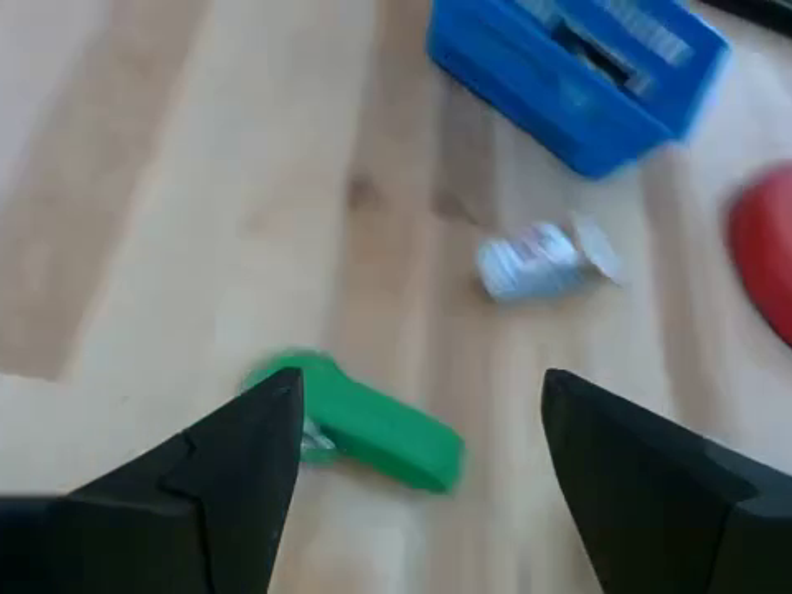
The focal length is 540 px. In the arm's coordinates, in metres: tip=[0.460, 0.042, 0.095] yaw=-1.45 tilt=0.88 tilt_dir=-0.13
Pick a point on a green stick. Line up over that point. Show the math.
Green stick: pixel (365, 431)
Going straight down, the gripper lands at: (320, 475)
Error right in the picture ≈ 0.007 m
Error up in the picture ≈ 0.009 m
Picture right, in the arm's axes = (cos(yaw), sin(yaw)) = (cos(-1.45), sin(-1.45)) = (0.121, -0.993)
Picture up, in the arm's axes = (-sin(yaw), cos(yaw)) = (0.993, 0.121)
Move = error right * picture right + error up * picture up = 0.007 * (0.121, -0.993) + 0.009 * (0.993, 0.121) = (0.010, -0.006) m
Target = tip + move = (0.460, 0.042) + (0.010, -0.006) = (0.470, 0.036) m
Distance to move = sqrt(0.010^2 + (-0.006)^2) = 0.012 m
Lined up to begin with (within 0.02 m)? 0.012 < 0.02, so yes
